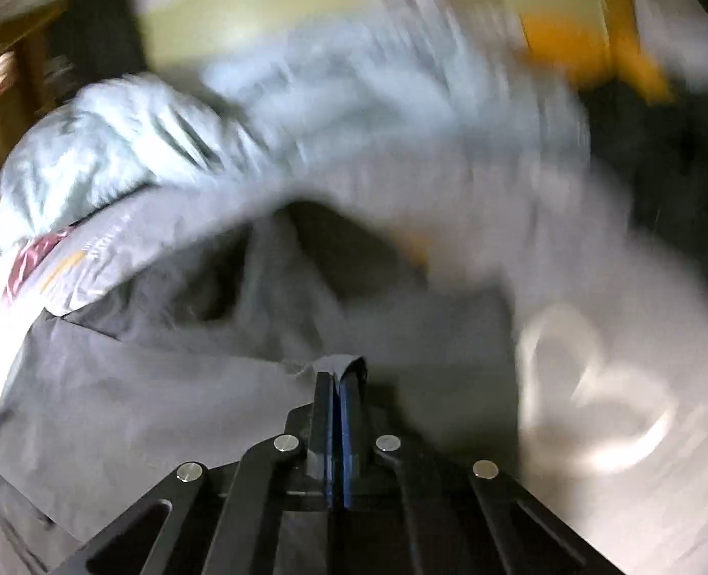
> Distance of the surface at 98,295 from the lens in centimeters? Reply in plain English.
Looks like 33.0 cm.
> Give me the range from the camera to the surface at 236,478. Give it in centimeters. Reply in plain English.
It's about 5.8 cm away.
> Order the surface at 471,332 and the surface at 475,267 by distance to the camera: which is closest? Reply in plain English.
The surface at 471,332 is nearer the lens.
> Looking at this photo, what's the depth of the surface at 460,298 in centimeters? Reply in plain English.
I'd say 16.3 cm.
